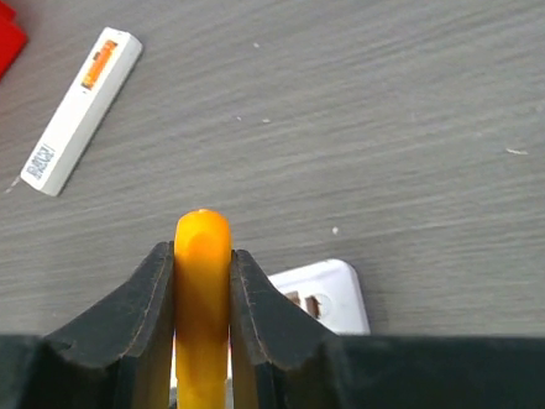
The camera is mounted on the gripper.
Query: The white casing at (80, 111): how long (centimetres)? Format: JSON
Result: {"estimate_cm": 14.5}
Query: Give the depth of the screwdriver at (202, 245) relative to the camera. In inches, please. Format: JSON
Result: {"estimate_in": 4.9}
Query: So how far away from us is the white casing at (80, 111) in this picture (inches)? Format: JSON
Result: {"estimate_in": 15.4}
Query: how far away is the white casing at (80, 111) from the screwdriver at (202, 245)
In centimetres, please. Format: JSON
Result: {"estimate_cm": 29.8}
